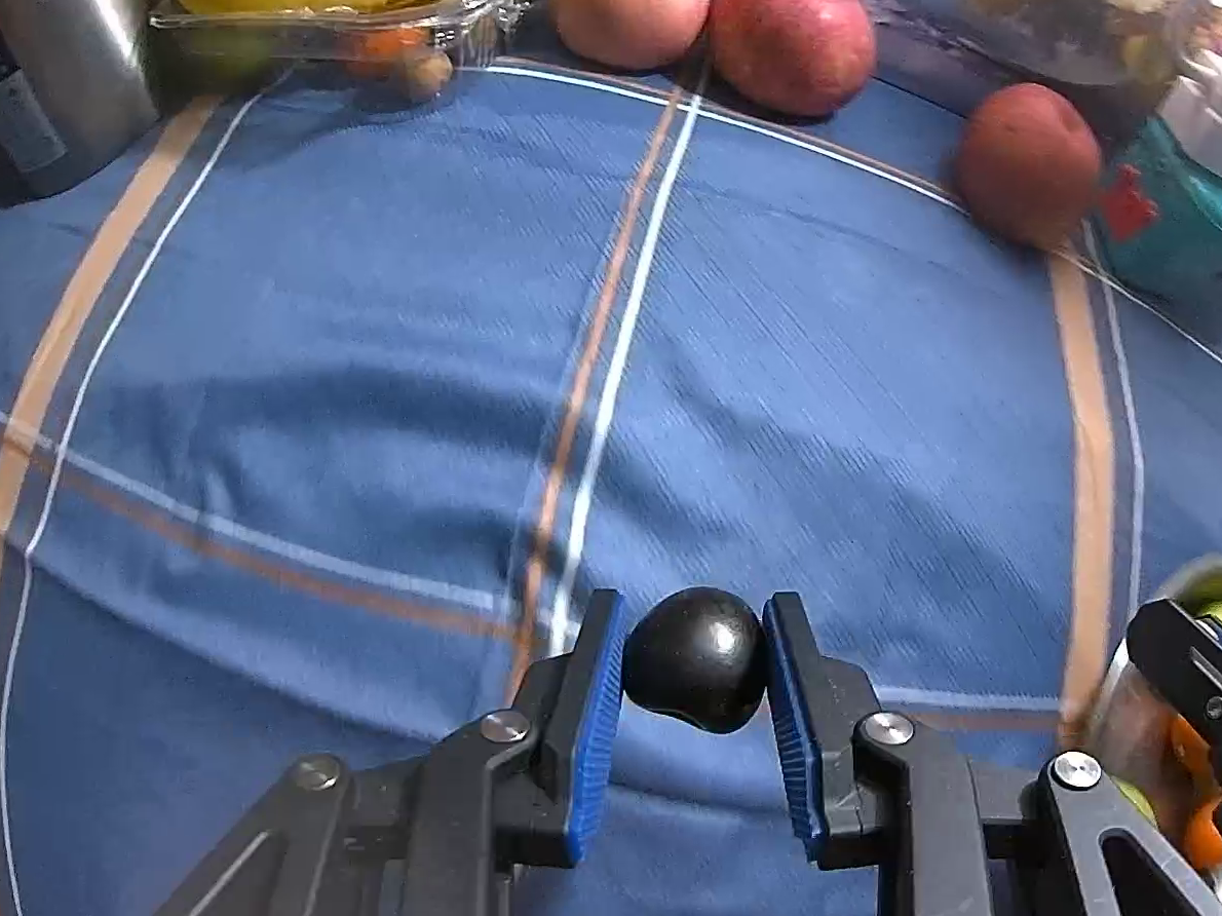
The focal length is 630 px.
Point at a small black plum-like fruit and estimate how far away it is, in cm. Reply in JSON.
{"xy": [695, 659], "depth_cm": 10.8}
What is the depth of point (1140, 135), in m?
0.26
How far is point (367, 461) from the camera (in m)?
0.18
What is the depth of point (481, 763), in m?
0.07
